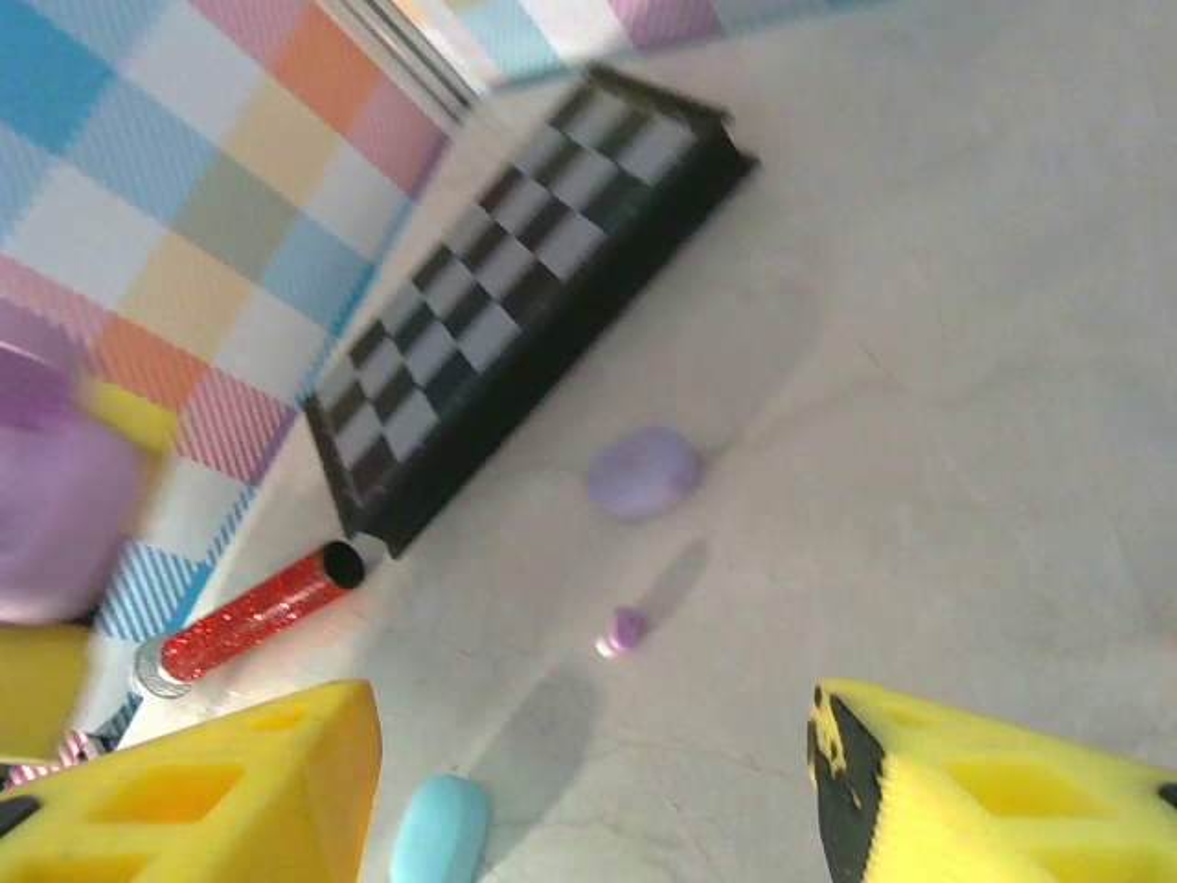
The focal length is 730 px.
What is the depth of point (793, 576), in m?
0.322
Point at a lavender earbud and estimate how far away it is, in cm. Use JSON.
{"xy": [620, 631], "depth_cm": 34.9}
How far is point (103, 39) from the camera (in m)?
0.578
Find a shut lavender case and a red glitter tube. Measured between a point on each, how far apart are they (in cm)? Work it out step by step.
Shut lavender case: at (644, 471), depth ≈ 36.5 cm
Red glitter tube: at (258, 615), depth ≈ 51.7 cm
Offset across the image ≈ 28.5 cm
Depth offset = 51.7 − 36.5 = 15.2 cm
Total distance = √(offset across the image² + depth offset²) = √(28.5² + 15.2²) = 32.3 cm
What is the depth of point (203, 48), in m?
0.628
